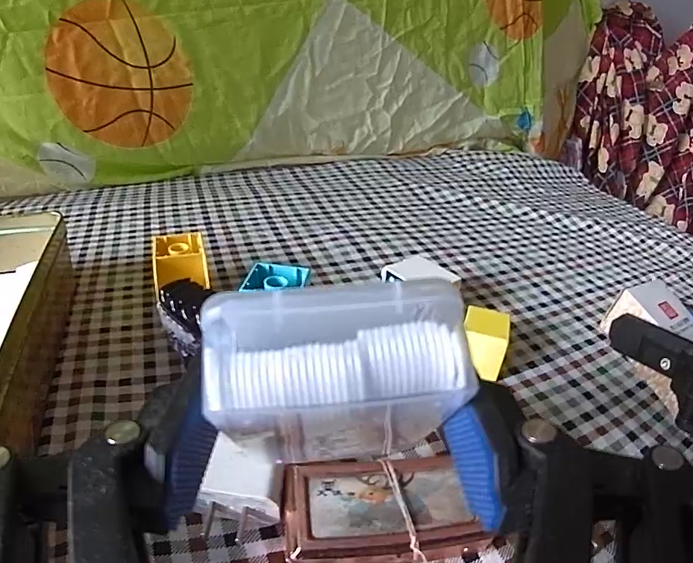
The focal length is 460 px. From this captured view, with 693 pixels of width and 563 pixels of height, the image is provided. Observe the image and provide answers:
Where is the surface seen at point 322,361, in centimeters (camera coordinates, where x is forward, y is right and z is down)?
(8.1, -0.4, 1.4)

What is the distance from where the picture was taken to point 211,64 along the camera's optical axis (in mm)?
419

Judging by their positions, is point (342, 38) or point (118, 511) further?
point (342, 38)

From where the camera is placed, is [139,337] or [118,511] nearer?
[118,511]

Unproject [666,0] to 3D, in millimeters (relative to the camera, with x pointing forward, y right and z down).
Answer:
(735, 786, -639)

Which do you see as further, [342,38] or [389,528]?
[342,38]

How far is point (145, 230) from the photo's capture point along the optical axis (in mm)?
372

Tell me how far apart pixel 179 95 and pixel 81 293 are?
0.243m

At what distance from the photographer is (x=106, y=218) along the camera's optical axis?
38.5 cm

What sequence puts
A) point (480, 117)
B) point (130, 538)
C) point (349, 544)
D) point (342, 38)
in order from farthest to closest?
point (480, 117)
point (342, 38)
point (349, 544)
point (130, 538)

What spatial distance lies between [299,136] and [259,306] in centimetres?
46.8

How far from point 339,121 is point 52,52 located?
1.117 feet

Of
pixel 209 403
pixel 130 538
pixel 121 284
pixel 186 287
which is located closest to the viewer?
pixel 130 538

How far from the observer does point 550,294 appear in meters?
0.321

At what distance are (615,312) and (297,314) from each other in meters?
0.179

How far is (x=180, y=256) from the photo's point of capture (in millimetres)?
253

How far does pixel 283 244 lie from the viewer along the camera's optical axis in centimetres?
36.9

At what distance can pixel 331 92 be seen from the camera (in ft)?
1.644

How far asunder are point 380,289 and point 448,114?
57.3 centimetres

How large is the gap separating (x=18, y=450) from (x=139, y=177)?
14.95 inches

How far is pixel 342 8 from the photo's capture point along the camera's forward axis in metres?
0.454

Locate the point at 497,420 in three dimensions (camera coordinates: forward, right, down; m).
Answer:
(0.085, 0.030, 0.028)

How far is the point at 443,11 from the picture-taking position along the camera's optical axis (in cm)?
51.5
